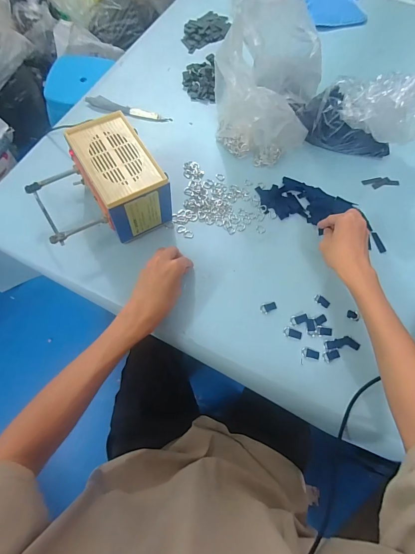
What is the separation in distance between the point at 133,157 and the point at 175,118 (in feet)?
0.91

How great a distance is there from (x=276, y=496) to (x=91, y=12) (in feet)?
7.29

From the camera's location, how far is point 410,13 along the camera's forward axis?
0.95 m

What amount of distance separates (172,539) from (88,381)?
8.13 inches

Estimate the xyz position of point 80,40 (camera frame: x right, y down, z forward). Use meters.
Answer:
(-0.585, -1.086, 1.349)

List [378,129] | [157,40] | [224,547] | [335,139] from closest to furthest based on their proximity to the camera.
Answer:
[224,547]
[378,129]
[335,139]
[157,40]

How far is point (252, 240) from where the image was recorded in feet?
1.93

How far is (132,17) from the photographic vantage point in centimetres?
164.4

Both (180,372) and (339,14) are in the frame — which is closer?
(180,372)

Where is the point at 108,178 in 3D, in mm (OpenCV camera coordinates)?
(-160, -159, 476)

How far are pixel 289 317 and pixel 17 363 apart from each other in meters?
1.23

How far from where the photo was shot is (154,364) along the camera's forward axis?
65.4 cm

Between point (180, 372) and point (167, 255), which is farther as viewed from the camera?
point (180, 372)

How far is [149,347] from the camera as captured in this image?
0.66 meters

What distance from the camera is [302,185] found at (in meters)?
0.64

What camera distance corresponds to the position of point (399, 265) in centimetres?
58.3

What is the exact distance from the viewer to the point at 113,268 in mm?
554

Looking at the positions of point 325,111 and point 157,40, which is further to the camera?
point 157,40

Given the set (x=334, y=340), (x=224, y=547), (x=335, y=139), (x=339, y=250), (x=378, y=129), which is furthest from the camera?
(x=335, y=139)

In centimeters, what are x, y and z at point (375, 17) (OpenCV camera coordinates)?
(52.8, -81.4, 92.2)

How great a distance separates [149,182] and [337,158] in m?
0.46

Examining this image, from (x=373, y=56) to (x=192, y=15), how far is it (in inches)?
21.36

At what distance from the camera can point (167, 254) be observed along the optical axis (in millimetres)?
477
